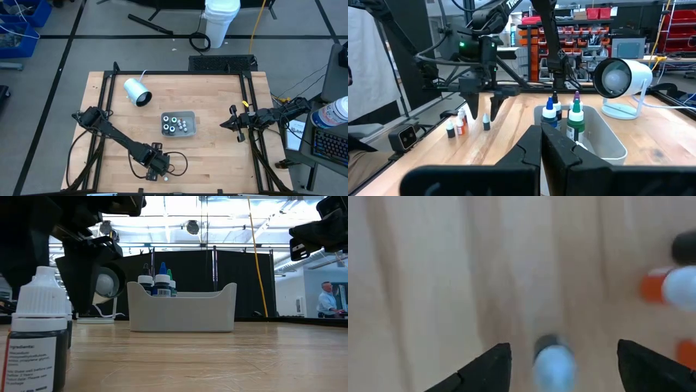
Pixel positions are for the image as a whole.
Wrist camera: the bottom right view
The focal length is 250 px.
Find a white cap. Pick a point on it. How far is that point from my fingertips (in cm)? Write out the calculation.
Where the fingertips would meet: pixel (563, 347), depth ≈ 11.0 cm
White cap: pixel (554, 364), depth ≈ 9.7 cm
Ahead = object depth − fingertip depth = 9.7 − 11.0 = -1.3 cm
Right of the fingertips ≈ -0.5 cm
Down from the fingertips ≈ 0.5 cm
Straight-line distance = √(ahead² + right² + down²) = √((-1.3)² + (-0.5)² + 0.5²) = 1.5 cm
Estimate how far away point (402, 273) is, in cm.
12.8
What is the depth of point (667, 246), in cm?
12.7
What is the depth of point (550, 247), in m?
0.127
